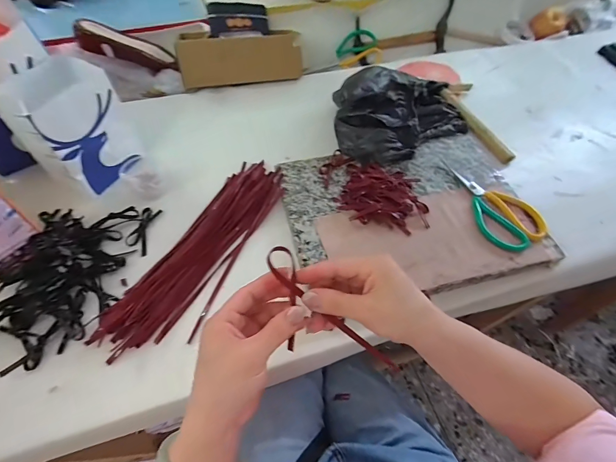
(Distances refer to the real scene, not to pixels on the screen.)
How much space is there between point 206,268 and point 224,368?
0.764 feet

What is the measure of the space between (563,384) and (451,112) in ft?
1.598

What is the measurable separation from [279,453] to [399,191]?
397 mm

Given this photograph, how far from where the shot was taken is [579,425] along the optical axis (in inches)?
12.04

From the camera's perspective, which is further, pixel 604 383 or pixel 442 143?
pixel 604 383

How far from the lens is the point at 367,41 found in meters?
0.825

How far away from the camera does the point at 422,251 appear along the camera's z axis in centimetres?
47.7

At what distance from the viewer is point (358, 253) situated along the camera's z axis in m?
0.469

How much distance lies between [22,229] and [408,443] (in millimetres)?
609

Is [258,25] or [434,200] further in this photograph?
[258,25]

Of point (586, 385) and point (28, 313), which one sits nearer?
point (28, 313)

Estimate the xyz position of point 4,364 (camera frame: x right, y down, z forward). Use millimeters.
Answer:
(-374, 165, 399)

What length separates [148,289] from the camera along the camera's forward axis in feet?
1.401

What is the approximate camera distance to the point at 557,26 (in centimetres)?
87.6

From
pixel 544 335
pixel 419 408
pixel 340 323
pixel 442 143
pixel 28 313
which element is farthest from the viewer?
pixel 544 335

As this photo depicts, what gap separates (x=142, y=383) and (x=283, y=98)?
0.567 metres

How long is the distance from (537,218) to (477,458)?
0.825 metres

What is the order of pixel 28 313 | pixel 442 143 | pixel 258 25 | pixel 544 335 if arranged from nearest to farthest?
1. pixel 28 313
2. pixel 442 143
3. pixel 258 25
4. pixel 544 335

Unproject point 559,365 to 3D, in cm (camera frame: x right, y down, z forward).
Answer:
(88.1, 47.3, 113.6)

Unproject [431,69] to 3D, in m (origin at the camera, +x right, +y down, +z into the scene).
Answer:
(0.301, -0.394, 0.789)

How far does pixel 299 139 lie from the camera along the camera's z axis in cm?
67.3

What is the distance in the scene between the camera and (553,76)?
0.742 m

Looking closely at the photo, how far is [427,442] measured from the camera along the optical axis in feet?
1.439
